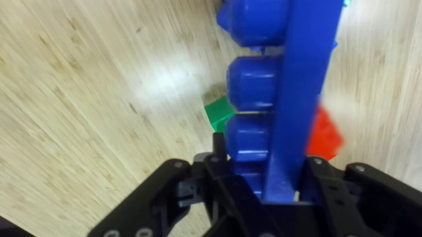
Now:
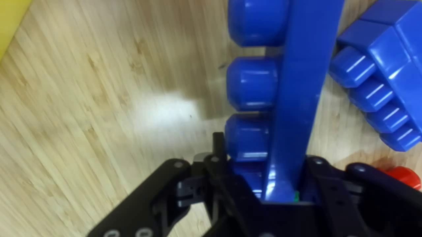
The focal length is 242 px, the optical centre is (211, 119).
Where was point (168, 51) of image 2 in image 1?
[96, 25]
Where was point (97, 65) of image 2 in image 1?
[48, 42]
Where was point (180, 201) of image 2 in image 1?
on the gripper
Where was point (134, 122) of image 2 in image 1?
[87, 81]
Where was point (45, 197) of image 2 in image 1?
[39, 143]
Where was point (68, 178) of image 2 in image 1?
[52, 127]
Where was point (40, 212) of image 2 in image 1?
[39, 154]
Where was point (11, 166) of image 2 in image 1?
[10, 121]
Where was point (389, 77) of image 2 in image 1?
hidden
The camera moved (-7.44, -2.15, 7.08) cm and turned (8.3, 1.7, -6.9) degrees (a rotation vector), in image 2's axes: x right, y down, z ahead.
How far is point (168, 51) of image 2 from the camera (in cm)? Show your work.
In image 1: (96, 25)
Lens distortion: small
With the camera's turn undone = (96, 25) rotated by (-8.3, -1.7, 6.9) degrees = (103, 50)
Shift in x = 103 - 168 = -65 px
Pixels from centre = 103 - 211 = -108 px
Depth = (focal length * move right - pixels from centre * move ahead) / shift = (242 * (-7.44) - (-108) * 7.08) / (-65) = (-1800.48 - (-764.64)) / (-65) = -1035.84 / (-65) = 15.9 cm
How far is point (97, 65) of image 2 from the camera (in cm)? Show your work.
In image 1: (48, 42)
Lens distortion: small
With the camera's turn undone = (48, 42) rotated by (-8.3, -1.7, 6.9) degrees = (52, 59)
Shift in x = 52 - 97 = -45 px
Pixels from centre = 52 - 211 = -159 px
Depth = (focal length * move right - pixels from centre * move ahead) / shift = (242 * (-7.44) - (-159) * 7.08) / (-45) = (-1800.48 - (-1125.72)) / (-45) = -674.76 / (-45) = 15.0 cm
